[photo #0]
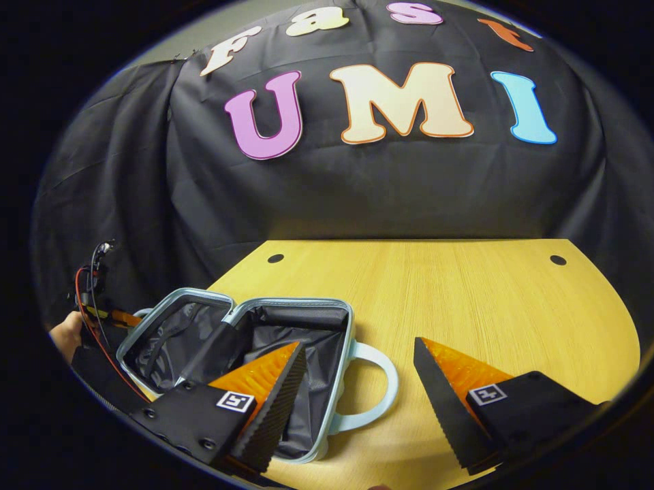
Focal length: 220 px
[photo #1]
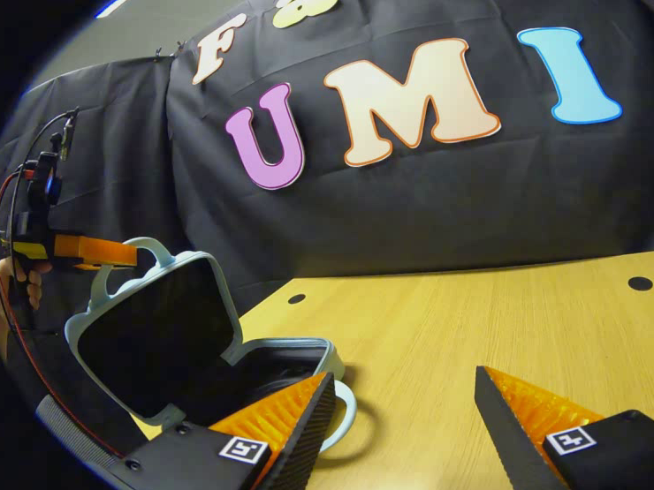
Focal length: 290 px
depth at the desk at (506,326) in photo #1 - 15.7 inches.
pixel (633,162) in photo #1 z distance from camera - 12.3 inches.
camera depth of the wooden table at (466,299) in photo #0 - 14.5 inches.
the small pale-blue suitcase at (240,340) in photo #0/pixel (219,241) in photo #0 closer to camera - The small pale-blue suitcase at (240,340) in photo #0.
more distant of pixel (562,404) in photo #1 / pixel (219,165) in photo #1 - Pixel (219,165) in photo #1.
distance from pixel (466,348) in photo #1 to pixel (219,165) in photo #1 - 36.3 inches.
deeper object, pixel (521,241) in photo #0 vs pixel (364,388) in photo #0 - Pixel (521,241) in photo #0.
